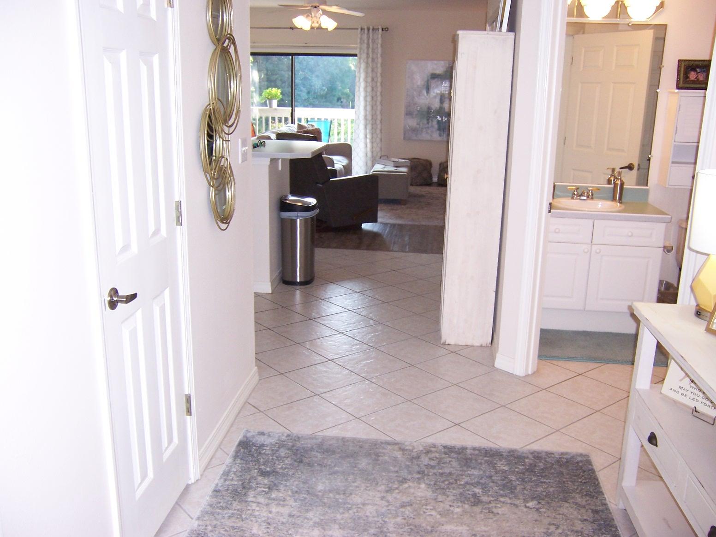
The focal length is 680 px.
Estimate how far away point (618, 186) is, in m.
4.590
